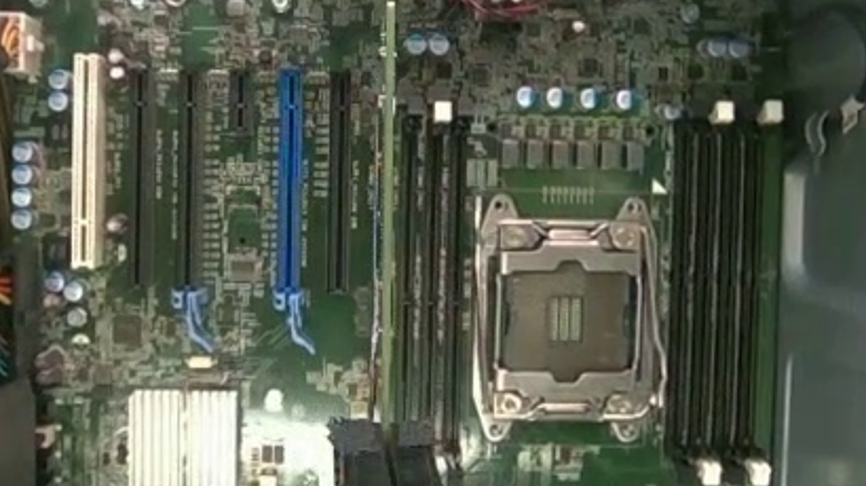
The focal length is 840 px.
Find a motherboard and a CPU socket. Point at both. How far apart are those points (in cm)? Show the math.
Motherboard: at (315, 199), depth: about 34.5 cm
CPU socket: at (569, 347), depth: about 34.6 cm
Offset in the image plane: about 12.2 cm
Depth offset = 34.6 - 34.5 = 0.1 cm
Total distance = sqrt(offset in the image plane^2 + depth offset^2) = sqrt(12.2^2 + 0.1^2) = 12.2 cm
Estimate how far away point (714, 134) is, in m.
0.344
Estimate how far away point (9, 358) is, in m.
0.321
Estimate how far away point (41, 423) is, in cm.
34.4
